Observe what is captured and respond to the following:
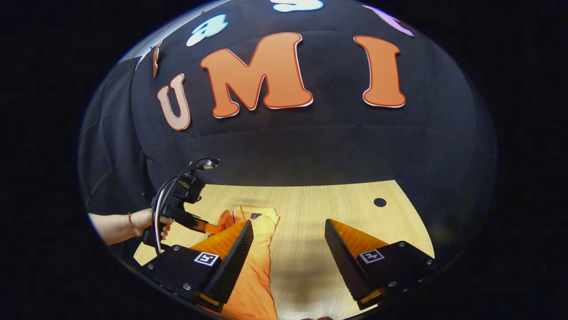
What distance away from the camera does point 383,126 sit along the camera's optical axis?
0.378 metres

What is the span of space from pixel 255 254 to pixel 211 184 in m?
0.562

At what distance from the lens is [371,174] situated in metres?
0.517

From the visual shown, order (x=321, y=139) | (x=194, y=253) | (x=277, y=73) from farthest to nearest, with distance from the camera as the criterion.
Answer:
(x=321, y=139) > (x=277, y=73) > (x=194, y=253)

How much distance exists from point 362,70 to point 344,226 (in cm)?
44.5

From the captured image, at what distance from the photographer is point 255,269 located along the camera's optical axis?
0.259 metres

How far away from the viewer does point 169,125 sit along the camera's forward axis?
1.622 ft

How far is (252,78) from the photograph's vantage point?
0.352 metres

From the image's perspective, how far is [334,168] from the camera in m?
0.530

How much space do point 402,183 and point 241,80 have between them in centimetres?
82.4

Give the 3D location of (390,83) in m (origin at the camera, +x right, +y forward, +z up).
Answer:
(0.327, 0.277, 0.283)

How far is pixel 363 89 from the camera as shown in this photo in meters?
0.319

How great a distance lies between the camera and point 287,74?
333 millimetres

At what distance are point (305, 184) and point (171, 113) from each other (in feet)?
2.397

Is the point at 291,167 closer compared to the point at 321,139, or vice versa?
the point at 321,139

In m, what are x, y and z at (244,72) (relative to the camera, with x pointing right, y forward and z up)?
(-0.125, 0.340, 0.318)

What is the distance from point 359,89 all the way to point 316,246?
1.710 ft

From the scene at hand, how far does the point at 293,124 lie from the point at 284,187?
32.8cm

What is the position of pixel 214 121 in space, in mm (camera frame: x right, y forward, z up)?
(-268, 468, 184)

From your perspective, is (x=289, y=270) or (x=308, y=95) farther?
(x=308, y=95)

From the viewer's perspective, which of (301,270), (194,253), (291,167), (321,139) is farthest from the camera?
(291,167)

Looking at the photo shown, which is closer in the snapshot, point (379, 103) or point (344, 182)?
point (379, 103)

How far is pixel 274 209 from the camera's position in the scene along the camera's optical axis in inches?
19.66
